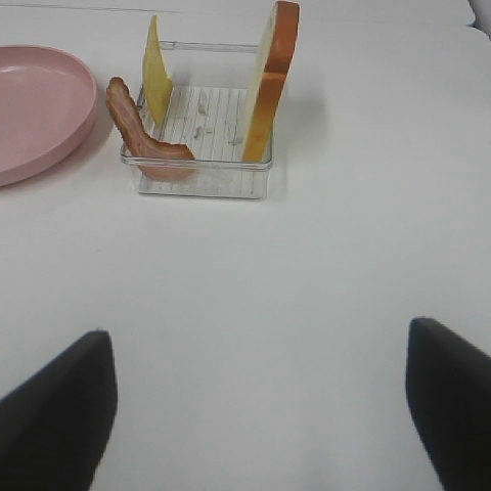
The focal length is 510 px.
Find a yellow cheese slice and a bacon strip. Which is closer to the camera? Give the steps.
Yellow cheese slice: at (157, 82), depth ≈ 53.1 cm
Bacon strip: at (123, 109), depth ≈ 43.9 cm
Compare the depths: 43.9 < 53.1
Answer: bacon strip
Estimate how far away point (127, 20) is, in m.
0.67
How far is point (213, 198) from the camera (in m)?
0.48
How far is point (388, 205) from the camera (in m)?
0.47
